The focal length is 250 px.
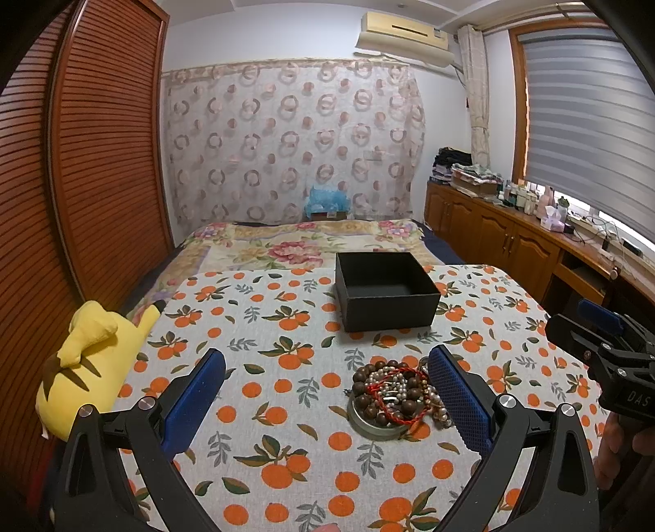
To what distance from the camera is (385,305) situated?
1.012 ft

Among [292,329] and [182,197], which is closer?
[292,329]

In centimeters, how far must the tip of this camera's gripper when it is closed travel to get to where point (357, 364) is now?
17.0

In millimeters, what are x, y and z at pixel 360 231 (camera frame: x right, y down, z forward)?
(199, -278, 1474)

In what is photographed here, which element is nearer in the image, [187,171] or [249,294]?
[249,294]

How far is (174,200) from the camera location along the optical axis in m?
1.928

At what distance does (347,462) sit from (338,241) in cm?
123.5

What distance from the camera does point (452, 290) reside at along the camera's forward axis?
0.417 metres

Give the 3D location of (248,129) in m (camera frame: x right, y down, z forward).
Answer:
(-0.661, -1.248, 1.764)

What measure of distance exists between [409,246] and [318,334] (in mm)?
1122

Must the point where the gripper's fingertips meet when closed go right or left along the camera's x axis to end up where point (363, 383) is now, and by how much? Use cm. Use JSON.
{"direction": "right", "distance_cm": 3.6}

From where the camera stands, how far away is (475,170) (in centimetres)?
156.4

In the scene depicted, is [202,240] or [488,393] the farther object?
[202,240]

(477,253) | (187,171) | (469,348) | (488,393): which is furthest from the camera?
(187,171)

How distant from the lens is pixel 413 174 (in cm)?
213.9

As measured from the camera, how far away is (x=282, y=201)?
2.130m

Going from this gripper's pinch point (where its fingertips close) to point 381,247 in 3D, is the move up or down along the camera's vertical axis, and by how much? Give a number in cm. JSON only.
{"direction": "up", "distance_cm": 19.7}

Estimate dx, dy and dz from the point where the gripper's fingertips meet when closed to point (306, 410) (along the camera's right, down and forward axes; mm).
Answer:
(-21, 98, 98)

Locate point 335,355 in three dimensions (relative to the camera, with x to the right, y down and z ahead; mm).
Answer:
(10, 92, 295)

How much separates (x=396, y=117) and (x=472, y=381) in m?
2.367

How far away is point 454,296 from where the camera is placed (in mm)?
404

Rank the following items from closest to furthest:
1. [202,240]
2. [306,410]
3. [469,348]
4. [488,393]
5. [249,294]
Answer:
[488,393]
[306,410]
[469,348]
[249,294]
[202,240]

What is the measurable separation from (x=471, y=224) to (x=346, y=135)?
1.273 m

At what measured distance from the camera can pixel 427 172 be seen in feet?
7.143

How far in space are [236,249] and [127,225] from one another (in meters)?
0.595

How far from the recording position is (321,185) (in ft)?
6.976

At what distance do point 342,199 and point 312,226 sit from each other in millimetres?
787
